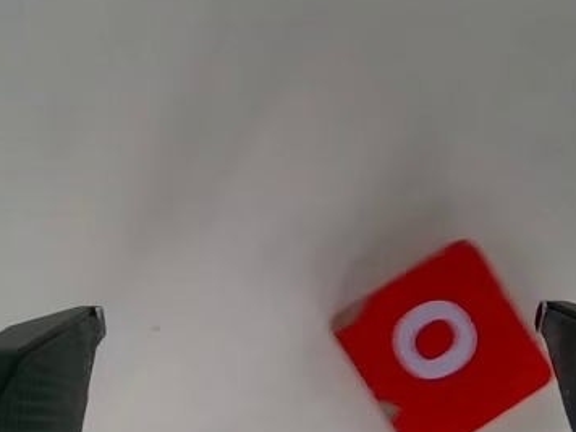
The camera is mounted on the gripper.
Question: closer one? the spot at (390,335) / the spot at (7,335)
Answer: The spot at (7,335)

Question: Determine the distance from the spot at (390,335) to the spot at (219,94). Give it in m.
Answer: 0.064m

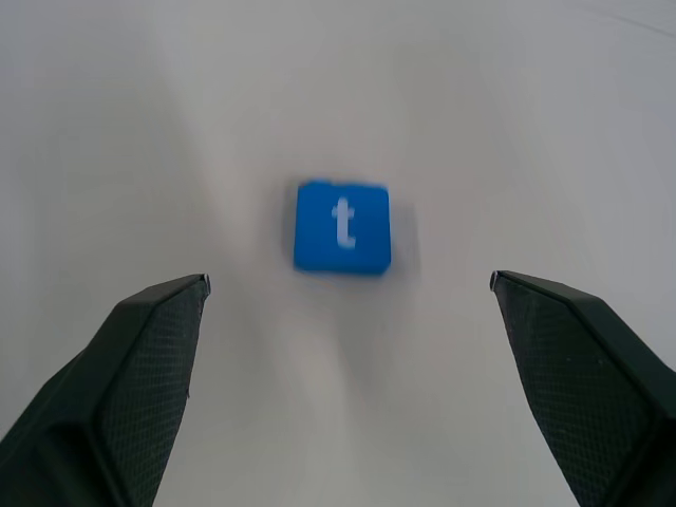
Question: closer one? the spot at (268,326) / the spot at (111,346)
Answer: The spot at (111,346)

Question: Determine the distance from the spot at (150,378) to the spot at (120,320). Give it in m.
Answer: 0.011m

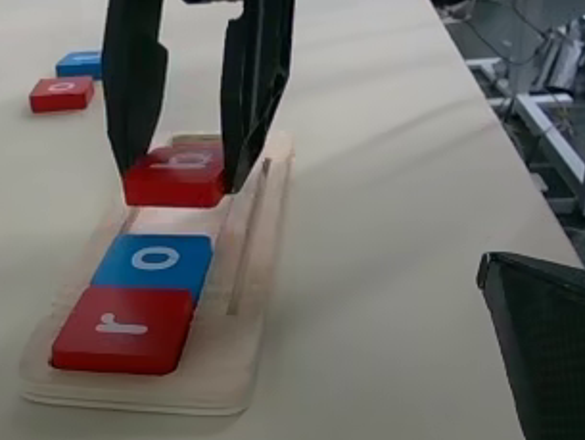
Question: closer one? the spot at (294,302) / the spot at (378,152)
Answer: The spot at (294,302)

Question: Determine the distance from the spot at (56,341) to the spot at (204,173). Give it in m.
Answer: 0.066m

